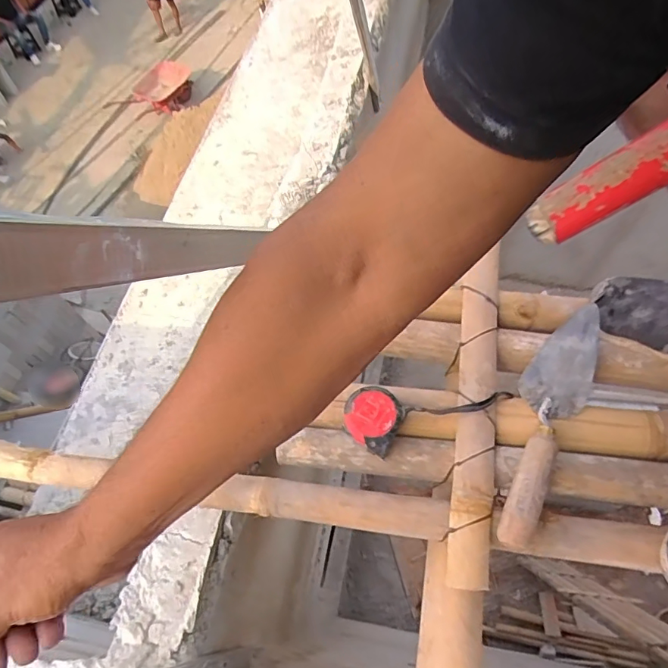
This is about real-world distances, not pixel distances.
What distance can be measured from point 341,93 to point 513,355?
764mm

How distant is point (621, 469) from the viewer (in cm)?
52.2

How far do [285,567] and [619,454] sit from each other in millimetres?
704

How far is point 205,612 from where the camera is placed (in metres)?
0.578

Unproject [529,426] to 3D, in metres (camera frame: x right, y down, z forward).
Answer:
(0.227, 0.107, 0.560)

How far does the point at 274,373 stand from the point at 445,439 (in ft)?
1.110

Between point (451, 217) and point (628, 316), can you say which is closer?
point (451, 217)

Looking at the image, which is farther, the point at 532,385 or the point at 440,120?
the point at 532,385

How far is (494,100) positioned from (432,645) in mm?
511

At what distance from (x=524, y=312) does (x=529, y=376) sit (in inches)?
4.41

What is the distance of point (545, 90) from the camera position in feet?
0.634

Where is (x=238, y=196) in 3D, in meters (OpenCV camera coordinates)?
(-0.342, -0.491, 1.719)

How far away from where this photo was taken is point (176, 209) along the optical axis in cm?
163.4

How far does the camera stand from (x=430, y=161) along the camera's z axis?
214 mm

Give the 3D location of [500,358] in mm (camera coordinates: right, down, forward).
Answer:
(211, 31, 610)

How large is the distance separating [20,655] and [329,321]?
32.8 centimetres

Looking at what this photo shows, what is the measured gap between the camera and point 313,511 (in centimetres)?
52.7

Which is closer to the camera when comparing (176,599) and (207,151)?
(176,599)

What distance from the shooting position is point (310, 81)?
2.148m

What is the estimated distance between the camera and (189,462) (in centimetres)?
31.0

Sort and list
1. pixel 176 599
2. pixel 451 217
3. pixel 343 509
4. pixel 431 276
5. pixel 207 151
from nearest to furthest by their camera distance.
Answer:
1. pixel 451 217
2. pixel 431 276
3. pixel 343 509
4. pixel 176 599
5. pixel 207 151

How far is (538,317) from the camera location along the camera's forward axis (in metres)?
0.637

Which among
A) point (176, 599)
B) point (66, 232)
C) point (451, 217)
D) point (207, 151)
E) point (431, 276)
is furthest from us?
point (207, 151)
